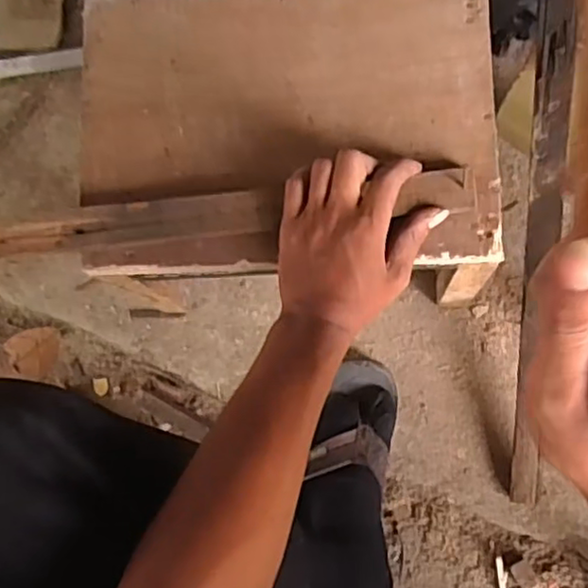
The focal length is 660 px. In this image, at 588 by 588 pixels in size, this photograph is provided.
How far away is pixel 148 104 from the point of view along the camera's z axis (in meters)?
0.542

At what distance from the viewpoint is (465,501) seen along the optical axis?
67.2 centimetres

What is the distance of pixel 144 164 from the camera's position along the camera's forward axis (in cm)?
53.1

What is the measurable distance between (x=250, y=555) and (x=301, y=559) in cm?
23.8

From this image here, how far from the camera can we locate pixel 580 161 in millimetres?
559

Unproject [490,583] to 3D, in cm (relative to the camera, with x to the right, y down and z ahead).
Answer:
(21.3, 31.2, 66.6)

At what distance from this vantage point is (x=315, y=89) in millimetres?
523

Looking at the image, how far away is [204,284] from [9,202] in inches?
9.43

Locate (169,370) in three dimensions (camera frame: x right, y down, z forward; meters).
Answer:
(-0.131, 0.088, 0.736)

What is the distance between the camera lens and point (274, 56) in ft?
1.750

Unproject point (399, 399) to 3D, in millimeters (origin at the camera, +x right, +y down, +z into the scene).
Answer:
(115, 114, 682)

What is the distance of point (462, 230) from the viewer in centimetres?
48.7

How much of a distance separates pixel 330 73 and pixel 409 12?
0.076m

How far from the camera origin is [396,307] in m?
0.697

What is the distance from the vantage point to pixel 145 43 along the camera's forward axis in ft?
1.809
